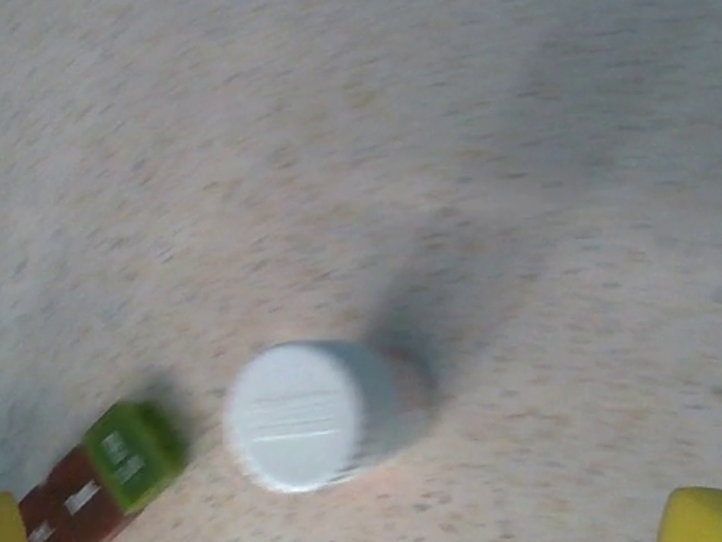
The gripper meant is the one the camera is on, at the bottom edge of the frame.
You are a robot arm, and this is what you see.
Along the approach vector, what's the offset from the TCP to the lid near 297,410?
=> 2.9 inches
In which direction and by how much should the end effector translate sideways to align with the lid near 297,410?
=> 0.4 inches to the left
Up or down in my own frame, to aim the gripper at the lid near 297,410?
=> down
